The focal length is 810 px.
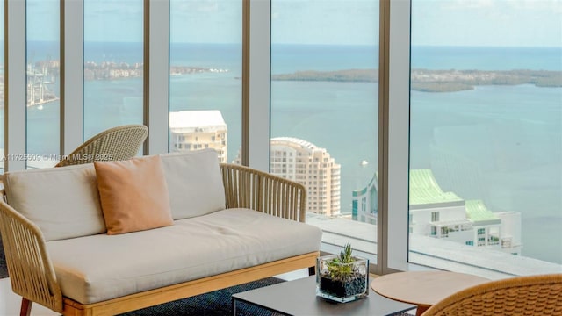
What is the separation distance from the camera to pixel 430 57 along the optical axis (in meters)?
4.57

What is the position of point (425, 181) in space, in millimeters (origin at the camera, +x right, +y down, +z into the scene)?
(831, 134, 4645)

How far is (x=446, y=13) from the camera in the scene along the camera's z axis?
4465mm

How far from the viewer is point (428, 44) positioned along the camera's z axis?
15.0ft

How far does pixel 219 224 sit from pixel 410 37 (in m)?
1.53

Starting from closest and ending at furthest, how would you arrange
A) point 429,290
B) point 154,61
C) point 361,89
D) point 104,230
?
point 429,290
point 104,230
point 361,89
point 154,61

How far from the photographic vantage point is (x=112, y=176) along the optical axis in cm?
415

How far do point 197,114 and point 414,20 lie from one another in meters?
2.14

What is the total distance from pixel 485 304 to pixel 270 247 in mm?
2220

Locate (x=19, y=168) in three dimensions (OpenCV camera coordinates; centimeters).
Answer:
(-271, 11, 839)

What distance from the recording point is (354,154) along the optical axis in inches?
198

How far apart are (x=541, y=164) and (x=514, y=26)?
2.37ft

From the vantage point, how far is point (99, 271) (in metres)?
3.44

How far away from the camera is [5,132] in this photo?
8.31 meters

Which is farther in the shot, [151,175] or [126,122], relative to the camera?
[126,122]

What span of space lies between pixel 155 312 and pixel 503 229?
6.19 ft

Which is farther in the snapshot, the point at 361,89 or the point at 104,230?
the point at 361,89

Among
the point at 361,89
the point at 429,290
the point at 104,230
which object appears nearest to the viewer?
the point at 429,290

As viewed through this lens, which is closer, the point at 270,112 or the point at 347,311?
the point at 347,311

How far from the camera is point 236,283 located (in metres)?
4.04

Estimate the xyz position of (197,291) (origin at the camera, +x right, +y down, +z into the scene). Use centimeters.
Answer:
(-40, 64, 386)

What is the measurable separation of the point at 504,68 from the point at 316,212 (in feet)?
5.39

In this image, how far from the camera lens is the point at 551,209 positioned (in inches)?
160
